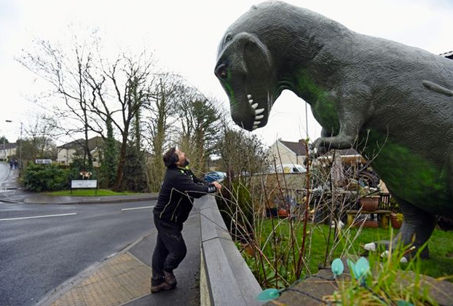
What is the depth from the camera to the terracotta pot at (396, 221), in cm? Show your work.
Opposite edges: (396, 213), (396, 228)
True span across the line of sight: about 32.8 cm
Apparent span = 228 - 213 = 15 px
Focal length: about 280 px
Depth = focal length * true span / apparent span = 280 * 32.8 / 15 = 612.3 cm
